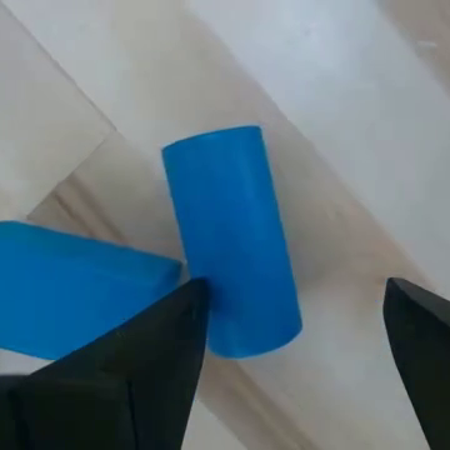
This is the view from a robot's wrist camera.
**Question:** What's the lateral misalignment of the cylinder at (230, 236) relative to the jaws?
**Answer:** left 1.8 centimeters

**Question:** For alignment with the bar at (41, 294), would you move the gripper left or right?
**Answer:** left

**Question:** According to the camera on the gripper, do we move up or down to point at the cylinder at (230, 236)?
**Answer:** up

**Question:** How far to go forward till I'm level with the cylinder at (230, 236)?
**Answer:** 0.6 centimeters

